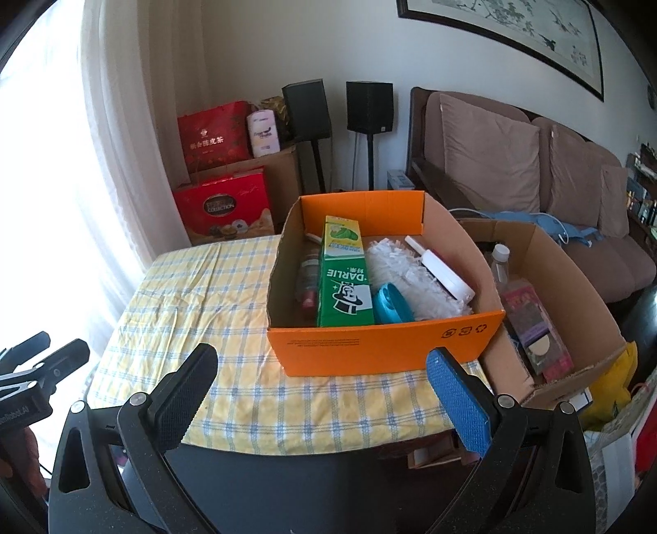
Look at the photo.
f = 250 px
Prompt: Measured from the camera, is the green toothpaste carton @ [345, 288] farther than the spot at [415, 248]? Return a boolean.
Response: false

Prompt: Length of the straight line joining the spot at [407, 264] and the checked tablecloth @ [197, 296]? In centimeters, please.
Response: about 34.7 cm

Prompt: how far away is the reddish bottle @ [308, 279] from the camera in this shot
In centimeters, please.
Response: about 37.0 cm

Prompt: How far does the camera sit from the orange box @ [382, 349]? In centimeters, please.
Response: about 23.5 cm

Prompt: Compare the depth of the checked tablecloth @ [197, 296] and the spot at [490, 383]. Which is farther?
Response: the checked tablecloth @ [197, 296]

